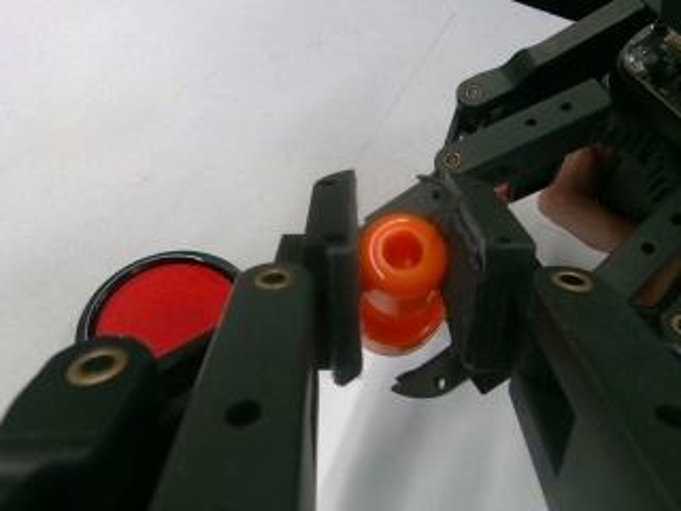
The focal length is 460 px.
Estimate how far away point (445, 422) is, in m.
0.19
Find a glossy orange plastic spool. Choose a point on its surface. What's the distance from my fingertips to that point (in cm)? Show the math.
Where the fingertips would meet: pixel (386, 235), depth ≈ 10.8 cm
Glossy orange plastic spool: pixel (401, 243), depth ≈ 9.6 cm
Ahead = object depth − fingertip depth = 9.6 − 10.8 = -1.2 cm
Right of the fingertips ≈ 0.3 cm
Down from the fingertips ≈ 0.2 cm
Total distance = √(ahead² + right² + down²) = √((-1.2)² + 0.3² + 0.2²) = 1.3 cm
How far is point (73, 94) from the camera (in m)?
0.26
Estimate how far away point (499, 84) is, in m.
0.14
